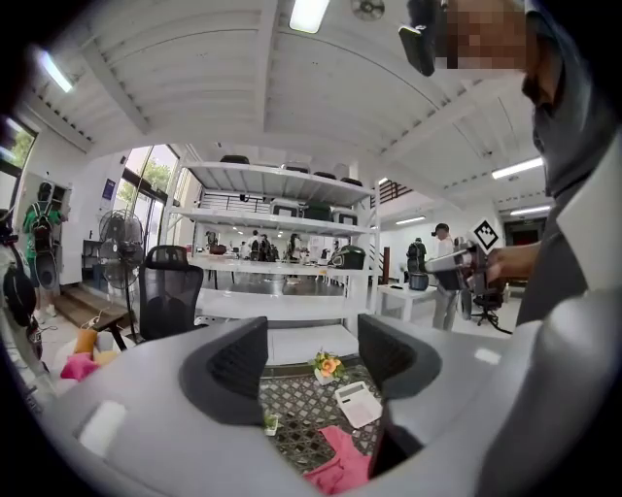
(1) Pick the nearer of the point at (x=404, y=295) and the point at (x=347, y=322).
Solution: point at (x=404, y=295)
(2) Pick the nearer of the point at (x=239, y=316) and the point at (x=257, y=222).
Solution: point at (x=239, y=316)
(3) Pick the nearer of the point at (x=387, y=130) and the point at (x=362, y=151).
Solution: point at (x=387, y=130)
